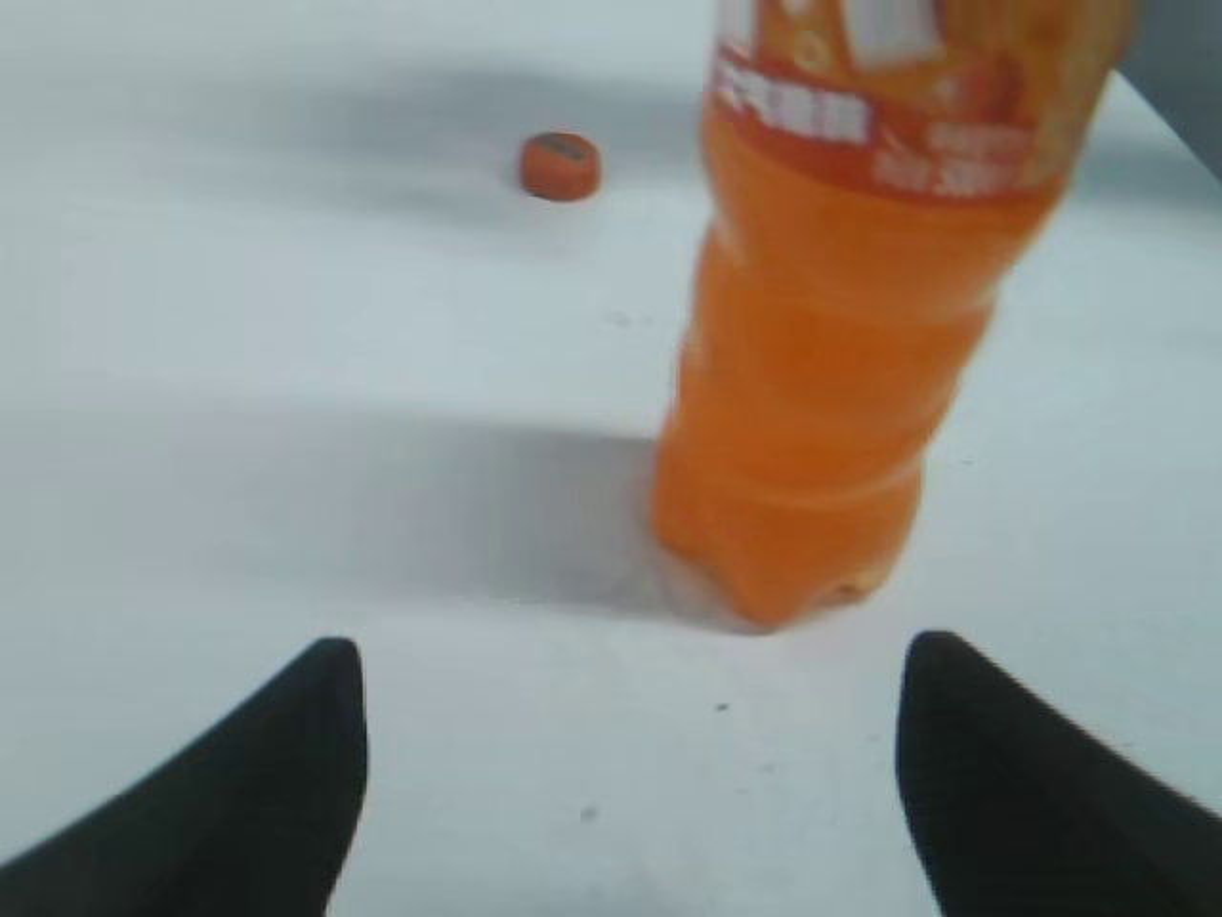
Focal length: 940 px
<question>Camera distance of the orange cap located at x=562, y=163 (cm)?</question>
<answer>33.3cm.</answer>
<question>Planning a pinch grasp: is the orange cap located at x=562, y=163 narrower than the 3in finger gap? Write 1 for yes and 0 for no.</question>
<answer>1</answer>
